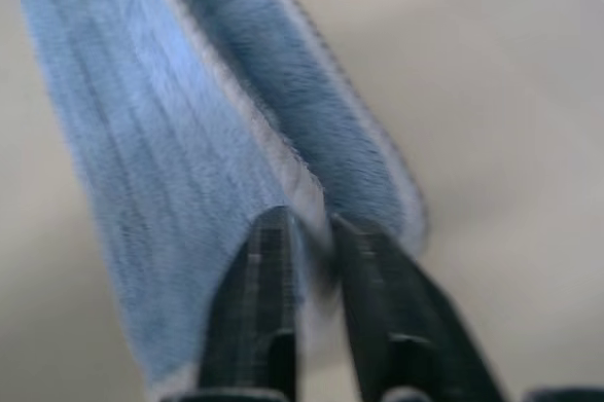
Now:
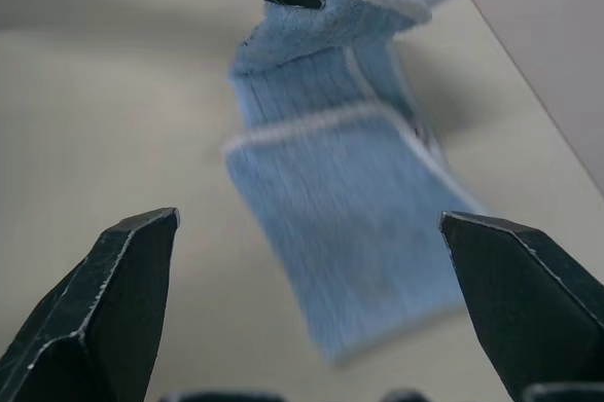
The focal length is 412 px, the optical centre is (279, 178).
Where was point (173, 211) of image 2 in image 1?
on the gripper
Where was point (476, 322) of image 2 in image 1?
on the gripper
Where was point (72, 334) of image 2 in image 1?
on the gripper
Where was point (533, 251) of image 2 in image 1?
on the gripper
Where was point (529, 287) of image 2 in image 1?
on the gripper
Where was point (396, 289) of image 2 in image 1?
hidden
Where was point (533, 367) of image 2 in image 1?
on the gripper
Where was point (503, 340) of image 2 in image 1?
on the gripper
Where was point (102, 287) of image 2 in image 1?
on the gripper
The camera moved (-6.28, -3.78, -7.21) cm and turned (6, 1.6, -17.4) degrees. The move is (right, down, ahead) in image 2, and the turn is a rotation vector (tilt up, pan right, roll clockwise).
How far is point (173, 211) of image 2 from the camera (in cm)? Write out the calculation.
In image 1: it moves with the camera, so can't triangulate
Depth ≈ 10.0 cm
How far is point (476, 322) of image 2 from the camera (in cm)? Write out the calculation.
In image 1: it moves with the camera, so can't triangulate
Depth ≈ 8.8 cm
